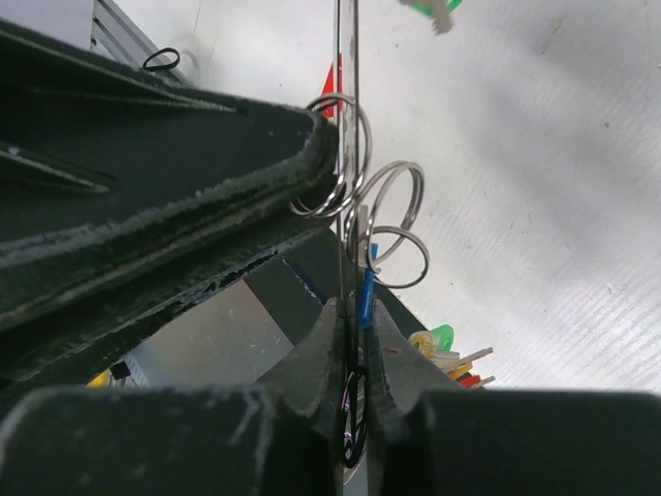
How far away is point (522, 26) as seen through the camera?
0.800 ft

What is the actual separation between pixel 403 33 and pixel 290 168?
0.829ft

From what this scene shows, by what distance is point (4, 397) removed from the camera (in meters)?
0.097

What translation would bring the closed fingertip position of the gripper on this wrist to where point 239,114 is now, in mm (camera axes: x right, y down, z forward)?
(-29, -48, -49)

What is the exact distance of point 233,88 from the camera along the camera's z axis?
1.449 ft

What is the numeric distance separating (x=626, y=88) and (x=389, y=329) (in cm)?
19.7

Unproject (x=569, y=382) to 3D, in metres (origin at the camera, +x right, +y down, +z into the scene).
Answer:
(0.142, 0.080, 0.253)

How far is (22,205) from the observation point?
0.298ft

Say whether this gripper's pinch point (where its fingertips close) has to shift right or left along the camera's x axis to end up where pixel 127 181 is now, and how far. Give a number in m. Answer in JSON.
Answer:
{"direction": "left", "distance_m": 0.049}

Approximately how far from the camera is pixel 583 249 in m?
0.237

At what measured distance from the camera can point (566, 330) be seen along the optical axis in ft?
0.818

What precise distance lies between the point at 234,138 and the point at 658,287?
0.225 m

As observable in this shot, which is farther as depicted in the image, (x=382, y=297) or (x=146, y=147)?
(x=382, y=297)

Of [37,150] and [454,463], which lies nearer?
[454,463]

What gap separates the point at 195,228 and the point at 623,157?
0.222 meters

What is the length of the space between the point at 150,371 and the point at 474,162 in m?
0.609

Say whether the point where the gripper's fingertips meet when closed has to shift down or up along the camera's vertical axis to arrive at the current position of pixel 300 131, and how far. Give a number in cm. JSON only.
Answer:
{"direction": "up", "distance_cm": 4.3}

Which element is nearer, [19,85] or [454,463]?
[454,463]

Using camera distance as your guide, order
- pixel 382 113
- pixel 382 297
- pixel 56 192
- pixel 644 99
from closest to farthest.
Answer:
pixel 56 192
pixel 644 99
pixel 382 113
pixel 382 297

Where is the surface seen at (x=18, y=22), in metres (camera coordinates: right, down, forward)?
(-0.392, -0.284, 0.588)

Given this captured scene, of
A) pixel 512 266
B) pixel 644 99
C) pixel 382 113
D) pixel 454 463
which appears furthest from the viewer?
pixel 382 113

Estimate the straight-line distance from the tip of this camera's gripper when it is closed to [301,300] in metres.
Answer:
0.270

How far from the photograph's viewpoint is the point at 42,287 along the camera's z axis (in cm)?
8.1

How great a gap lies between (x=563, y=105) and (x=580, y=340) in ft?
0.432

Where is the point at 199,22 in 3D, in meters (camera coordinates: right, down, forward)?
(-0.134, -0.233, 0.470)

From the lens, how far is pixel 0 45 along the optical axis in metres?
0.098

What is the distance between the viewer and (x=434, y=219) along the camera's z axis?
0.302 meters
